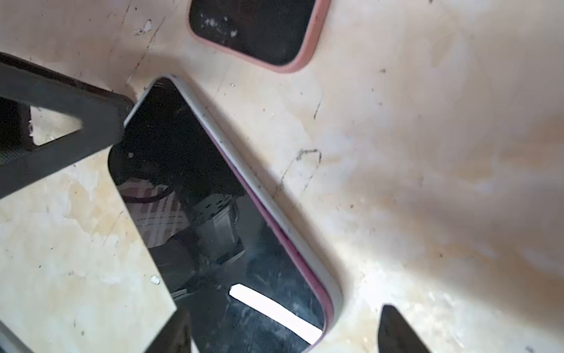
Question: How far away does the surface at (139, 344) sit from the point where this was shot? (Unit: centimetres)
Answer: The depth is 22.9 centimetres.

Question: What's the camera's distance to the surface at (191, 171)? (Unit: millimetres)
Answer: The camera is 182 millimetres from the surface at (191, 171).

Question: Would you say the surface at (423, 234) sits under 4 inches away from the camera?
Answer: No.

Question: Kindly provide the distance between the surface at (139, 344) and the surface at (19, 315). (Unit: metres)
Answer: Straight line: 0.141 metres.

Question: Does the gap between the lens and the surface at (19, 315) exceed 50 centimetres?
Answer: No.

